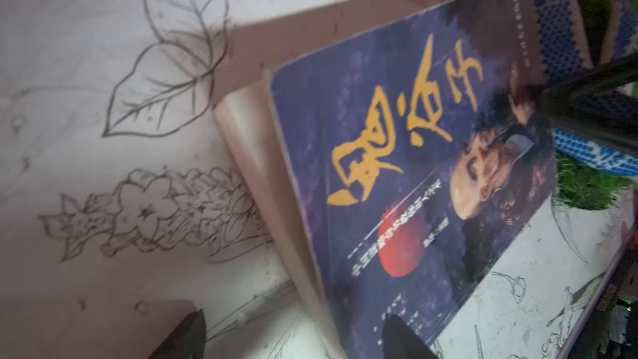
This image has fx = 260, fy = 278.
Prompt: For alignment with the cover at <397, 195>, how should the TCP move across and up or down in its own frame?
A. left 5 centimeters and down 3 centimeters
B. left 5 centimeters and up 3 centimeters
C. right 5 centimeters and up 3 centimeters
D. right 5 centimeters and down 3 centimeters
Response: C.

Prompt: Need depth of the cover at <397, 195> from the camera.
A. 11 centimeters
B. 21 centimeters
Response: A.

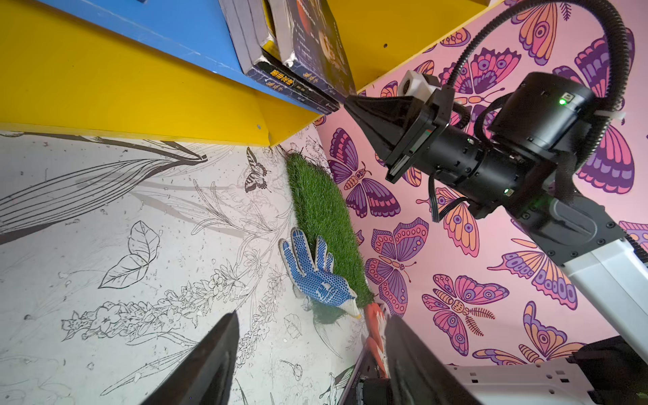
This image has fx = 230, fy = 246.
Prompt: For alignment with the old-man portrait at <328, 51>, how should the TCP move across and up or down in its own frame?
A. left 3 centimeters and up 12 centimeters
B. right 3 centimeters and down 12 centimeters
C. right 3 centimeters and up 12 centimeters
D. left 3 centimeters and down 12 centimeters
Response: C.

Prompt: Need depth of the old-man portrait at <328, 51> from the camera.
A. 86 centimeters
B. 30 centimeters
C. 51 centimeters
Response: B.

